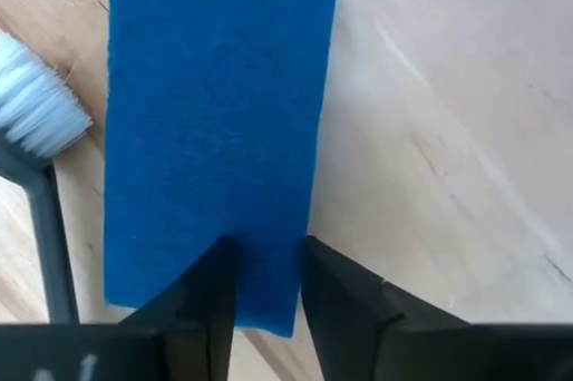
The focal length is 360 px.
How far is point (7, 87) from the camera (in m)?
0.095
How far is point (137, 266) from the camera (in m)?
0.112
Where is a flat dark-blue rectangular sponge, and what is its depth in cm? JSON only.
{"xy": [211, 145], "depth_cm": 10.4}
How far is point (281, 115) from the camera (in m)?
0.100
